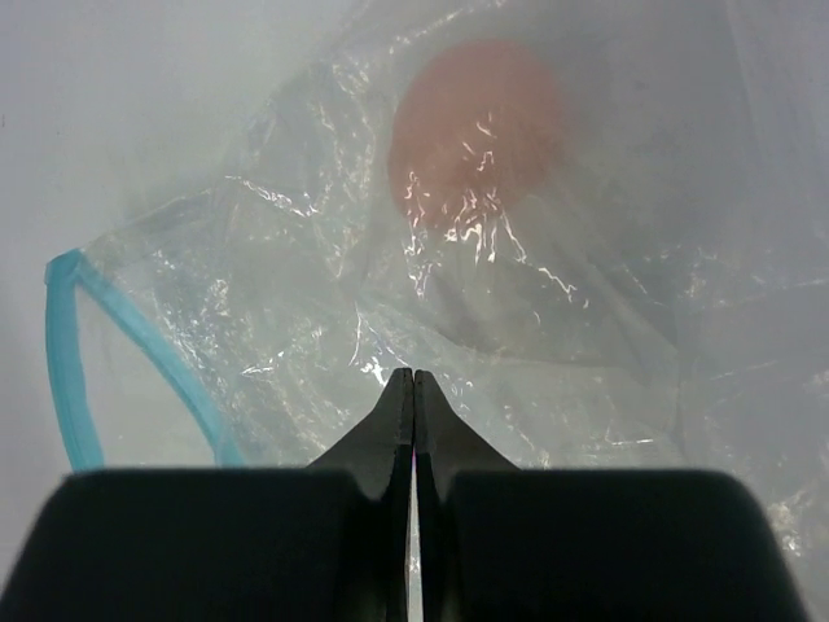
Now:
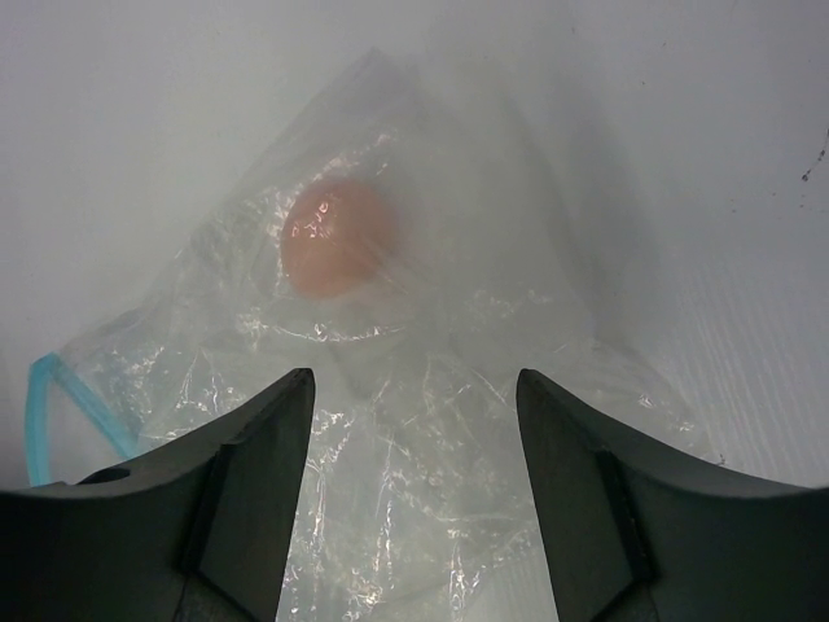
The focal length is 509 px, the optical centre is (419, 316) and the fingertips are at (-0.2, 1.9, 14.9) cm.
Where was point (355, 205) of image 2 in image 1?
[507, 81]
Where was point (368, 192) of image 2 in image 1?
[526, 56]
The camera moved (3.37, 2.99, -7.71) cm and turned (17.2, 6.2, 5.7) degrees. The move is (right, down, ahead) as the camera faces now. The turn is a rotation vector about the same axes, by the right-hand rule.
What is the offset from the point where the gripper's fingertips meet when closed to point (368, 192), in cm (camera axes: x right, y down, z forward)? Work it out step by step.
Match in image 1: (526, 56)
Lens distortion: small
Corrected for the turn = (526, 56) rotated by (-17.2, -6.2, -5.7) degrees = (446, 224)
Disparity in x = 446 - 368 = 78 px
Pixels from centre = 446 - 419 = 27 px
Depth = (focal length * move right - pixels from centre * move ahead) / disparity = (509 * 3.37 - 27 * (-7.71)) / 78 = (1715.33 - (-208.17)) / 78 = 1923.5 / 78 = 24.7 cm
Right of the camera = (x - centre x) * depth / focal length = (368 - 419) * 24.7 / 509 = -2.5 cm
Down from the camera = (y - centre y) * depth / focal length = (192 - 316) * 24.7 / 509 = -6.0 cm
From the fingertips = (right, down, depth) - fingertips = (-2.5, -6.0, 24.7) - (-0.2, 1.9, 14.9) = (-2.3, -7.9, 9.8) cm
Between the fingers? no
